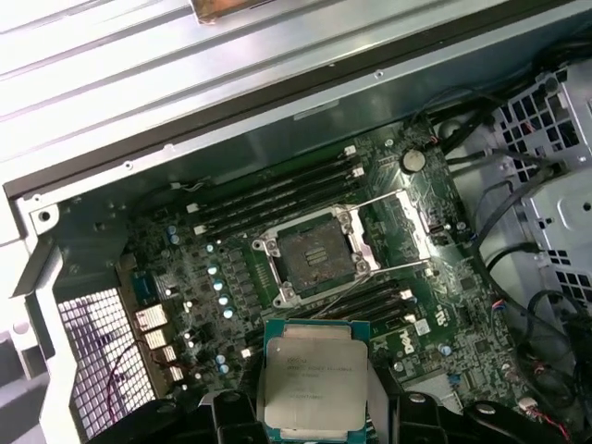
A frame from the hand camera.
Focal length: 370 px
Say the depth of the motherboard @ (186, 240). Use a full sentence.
The motherboard @ (186, 240) has a depth from the camera of 33.5 centimetres.
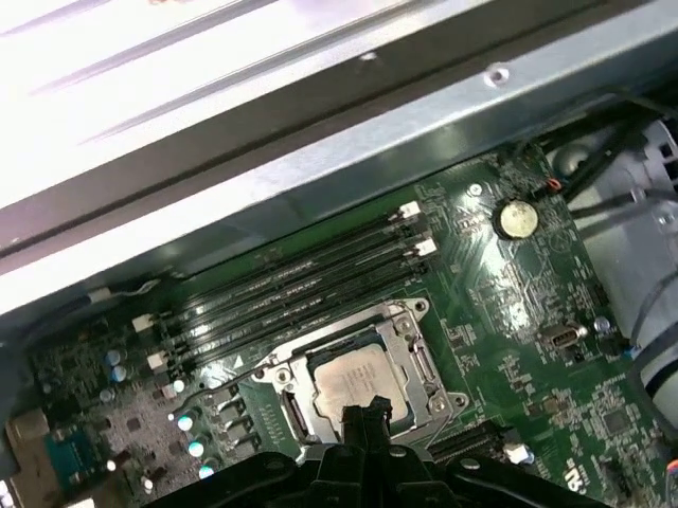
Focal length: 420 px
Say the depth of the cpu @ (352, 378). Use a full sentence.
The cpu @ (352, 378) has a depth from the camera of 22.1 centimetres.
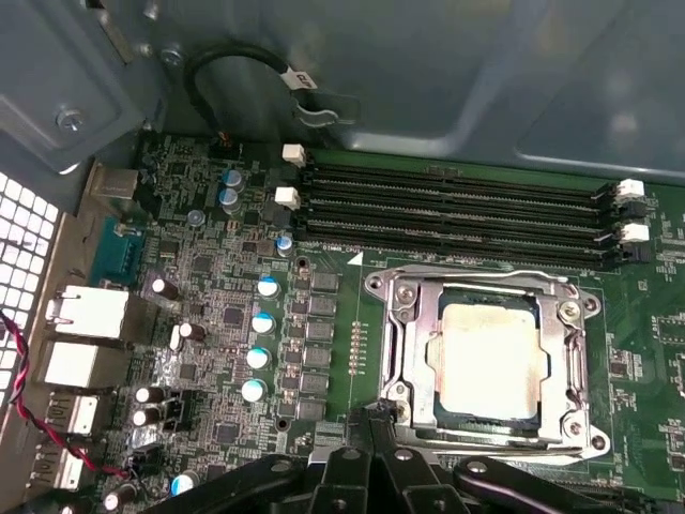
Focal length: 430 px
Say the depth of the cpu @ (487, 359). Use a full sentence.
The cpu @ (487, 359) has a depth from the camera of 16.9 centimetres.
